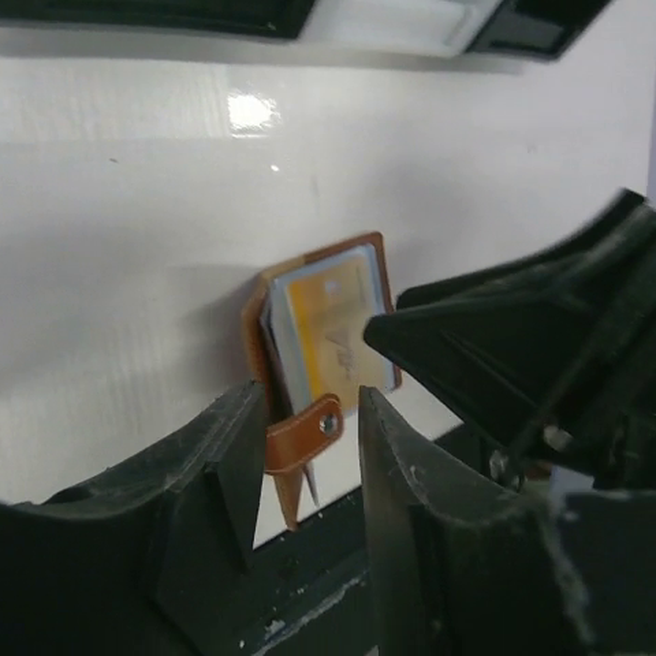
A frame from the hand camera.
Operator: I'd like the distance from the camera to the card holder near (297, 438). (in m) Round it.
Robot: 0.21 meters from the camera.
